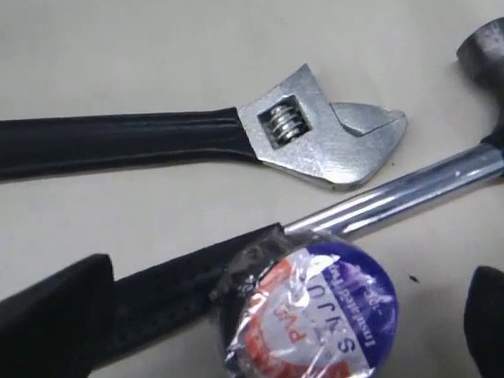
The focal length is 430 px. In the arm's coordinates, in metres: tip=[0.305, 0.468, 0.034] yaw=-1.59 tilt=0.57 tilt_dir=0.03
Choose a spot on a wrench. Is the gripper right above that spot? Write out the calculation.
Wrench: pixel (332, 145)
Where the gripper would land: (287, 305)
Error right in the picture ≈ 0.017 m
Error up in the picture ≈ 0.058 m
Picture right, in the arm's axes = (cos(yaw), sin(yaw)) = (cos(-1.59), sin(-1.59)) = (-0.019, -1.000)
Picture up, in the arm's axes = (-sin(yaw), cos(yaw)) = (1.000, -0.019)
Move = error right × picture right + error up × picture up = 0.017 × (-0.019, -1.000) + 0.058 × (1.000, -0.019) = (0.058, -0.018) m
Goal = tip + move = (0.305, 0.468) + (0.058, -0.018) = (0.363, 0.450) m
Length of the move = √(0.058² + (-0.018)²) = 0.061 m
Lined up (within 0.02 m)? 0.061 ≥ 0.02, so no
